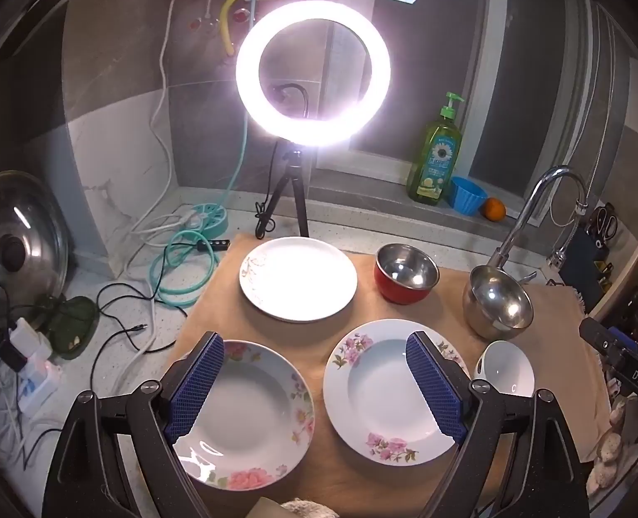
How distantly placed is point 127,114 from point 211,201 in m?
0.319

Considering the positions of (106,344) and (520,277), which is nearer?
(106,344)

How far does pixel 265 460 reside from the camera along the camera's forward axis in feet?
0.656

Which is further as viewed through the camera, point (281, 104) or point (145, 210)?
point (145, 210)

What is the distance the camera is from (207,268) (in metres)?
0.453

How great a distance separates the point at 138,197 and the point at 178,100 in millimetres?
244

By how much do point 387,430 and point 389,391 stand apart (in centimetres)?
5.4

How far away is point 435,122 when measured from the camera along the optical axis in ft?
1.520

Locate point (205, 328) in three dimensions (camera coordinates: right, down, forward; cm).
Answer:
(-15.8, 9.6, 32.2)

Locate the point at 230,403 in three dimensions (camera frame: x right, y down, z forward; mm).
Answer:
(-103, 169, 251)

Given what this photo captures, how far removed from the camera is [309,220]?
0.613 m

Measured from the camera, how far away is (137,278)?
1.326ft

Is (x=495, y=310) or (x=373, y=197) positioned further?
(x=373, y=197)

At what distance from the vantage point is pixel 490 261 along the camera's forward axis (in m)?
0.473

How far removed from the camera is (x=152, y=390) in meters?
0.062

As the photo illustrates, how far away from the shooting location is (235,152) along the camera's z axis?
0.532 m

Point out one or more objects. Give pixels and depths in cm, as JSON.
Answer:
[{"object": "tripod", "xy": [314, 74], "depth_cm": 40.2}, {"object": "red steel-lined bowl", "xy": [406, 274], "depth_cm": 42.9}, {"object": "pink-rose plate", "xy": [253, 419], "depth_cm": 24.2}, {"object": "white bowl", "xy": [507, 369], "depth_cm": 28.4}, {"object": "large steel bowl", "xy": [498, 304], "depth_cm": 37.6}, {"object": "purple-flower plate", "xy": [386, 399], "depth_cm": 27.6}]

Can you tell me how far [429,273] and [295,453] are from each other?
0.339 meters
